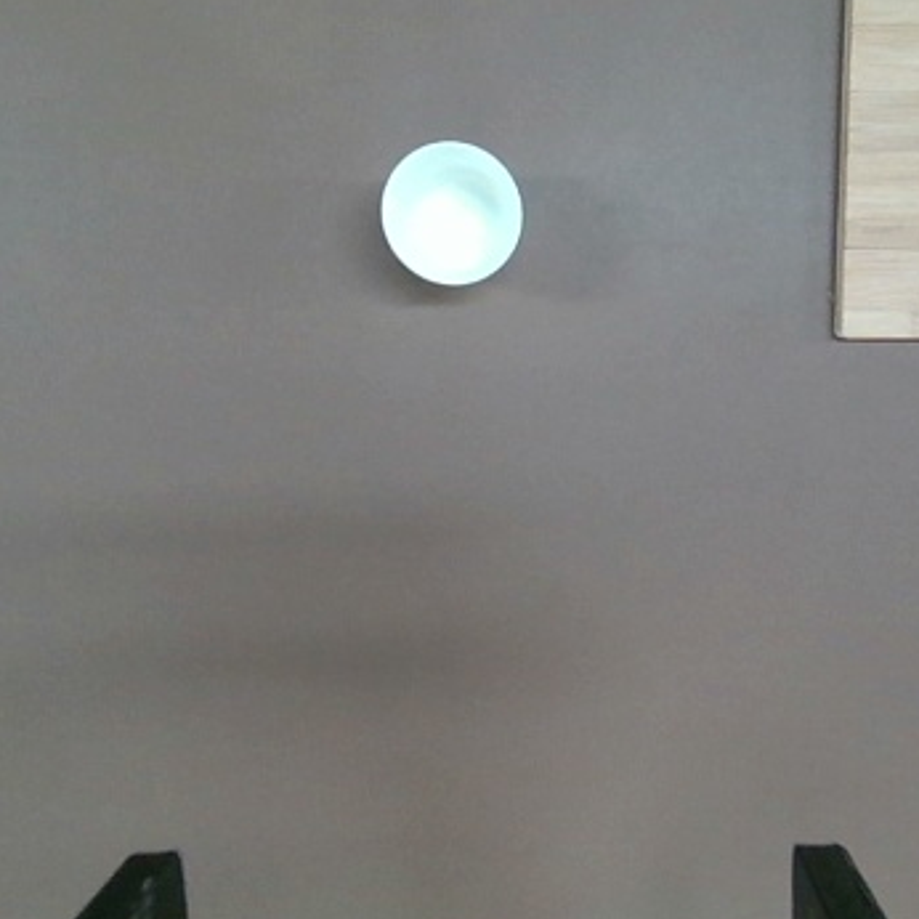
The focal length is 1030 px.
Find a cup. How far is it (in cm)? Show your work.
Pixel: (452, 197)
Edge pixels: (401, 162), (504, 265)
Span in the image = sqrt((504 - 401)^2 + (265 - 162)^2) = 146 px
Physical span ≈ 7.8 cm
Distance = focal length * physical span / span in the image = 1030 * 7.8 / 146 = 55.0 cm
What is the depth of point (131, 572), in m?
0.67
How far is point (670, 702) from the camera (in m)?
0.69
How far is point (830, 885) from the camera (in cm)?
13.4
